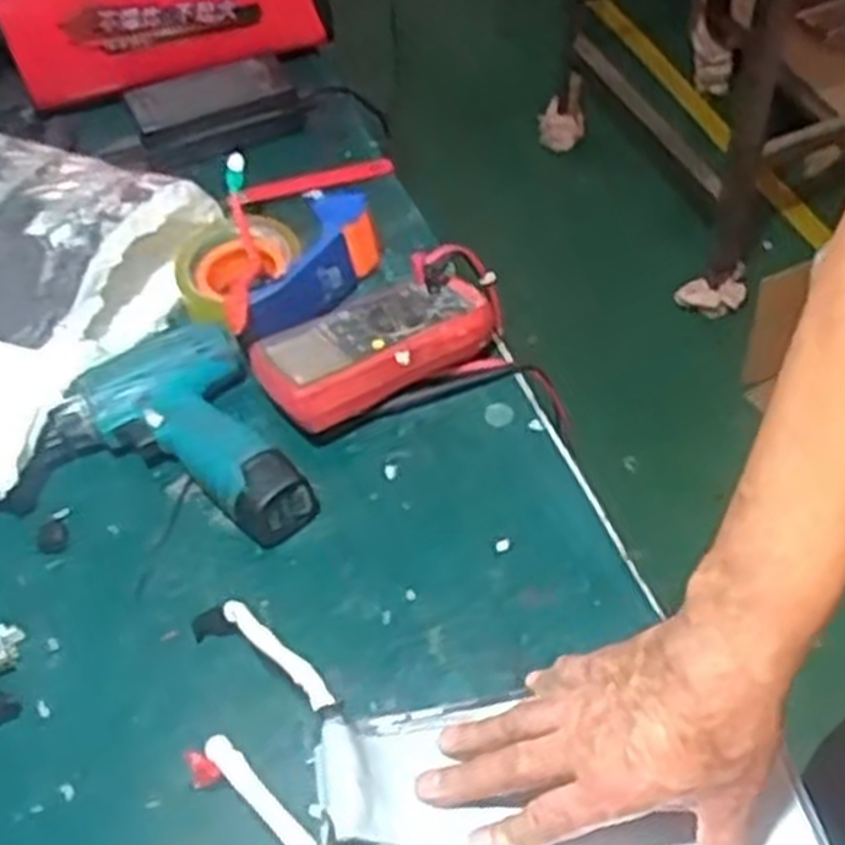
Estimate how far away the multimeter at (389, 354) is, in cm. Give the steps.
Edge pixels: (269, 400), (494, 282)
Real size ~ 18.8 cm
Apparent size = sqrt((494 - 269)**2 + (400 - 282)**2) = 254 px
Focal length ~ 1070 px
Distance from the camera = focal length * real size / apparent size = 1070 * 18.8 / 254 = 79.2 cm
